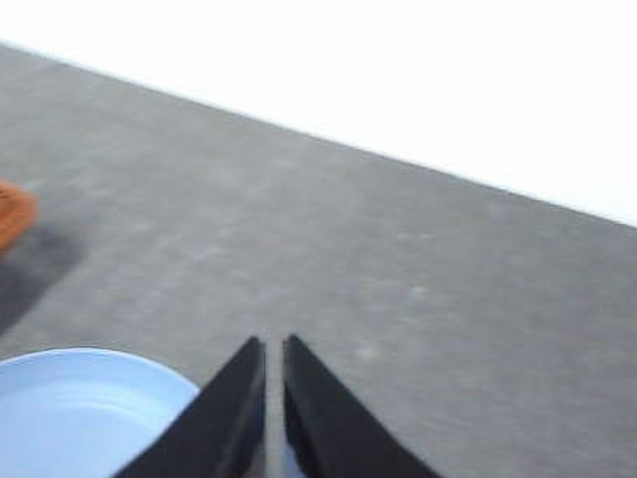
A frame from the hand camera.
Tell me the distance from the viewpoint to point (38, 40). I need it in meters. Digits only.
0.847

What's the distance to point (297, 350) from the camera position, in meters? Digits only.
0.114

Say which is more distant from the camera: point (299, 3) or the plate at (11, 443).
point (299, 3)

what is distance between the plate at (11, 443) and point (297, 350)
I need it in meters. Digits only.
0.361

